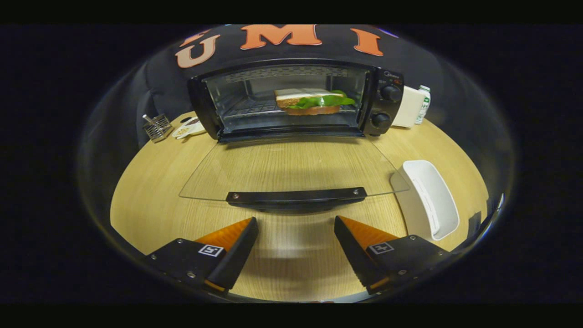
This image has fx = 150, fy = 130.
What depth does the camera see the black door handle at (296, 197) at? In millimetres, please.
148mm
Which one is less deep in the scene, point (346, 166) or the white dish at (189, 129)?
point (346, 166)
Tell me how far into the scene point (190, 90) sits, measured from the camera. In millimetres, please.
163mm
